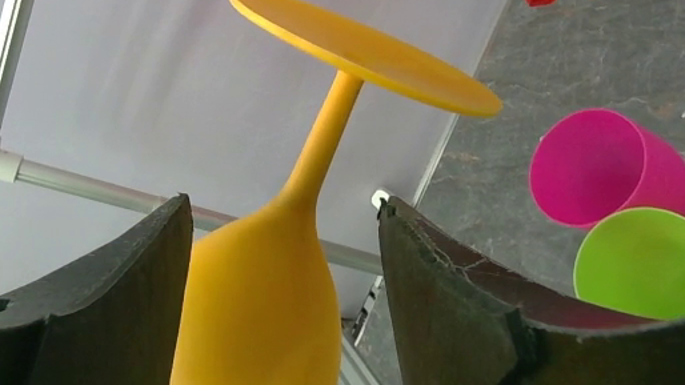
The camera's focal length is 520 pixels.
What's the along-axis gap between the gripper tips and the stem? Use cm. 1.2
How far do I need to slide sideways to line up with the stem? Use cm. right: 0.8
